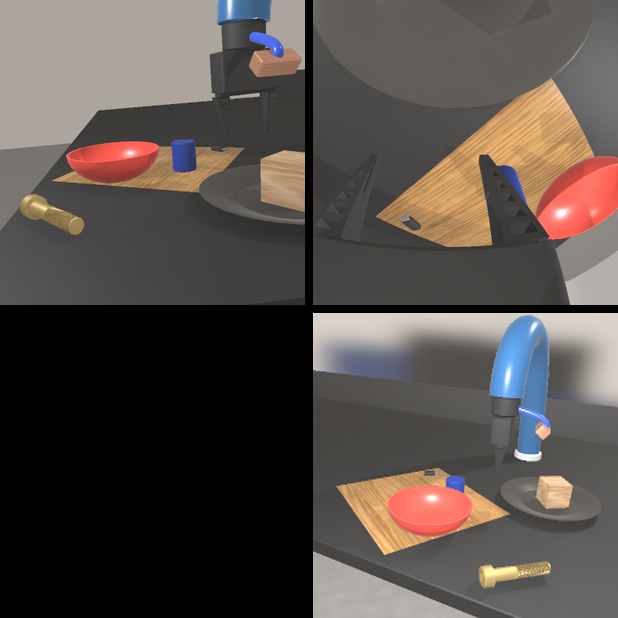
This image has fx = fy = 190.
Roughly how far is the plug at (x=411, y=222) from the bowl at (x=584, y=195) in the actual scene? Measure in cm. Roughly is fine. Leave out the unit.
28
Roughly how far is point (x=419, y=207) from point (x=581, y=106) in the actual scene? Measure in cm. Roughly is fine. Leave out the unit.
25
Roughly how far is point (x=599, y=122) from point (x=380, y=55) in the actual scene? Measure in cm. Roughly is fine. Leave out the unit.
24
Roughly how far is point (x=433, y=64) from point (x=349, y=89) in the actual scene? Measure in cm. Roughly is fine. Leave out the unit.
8
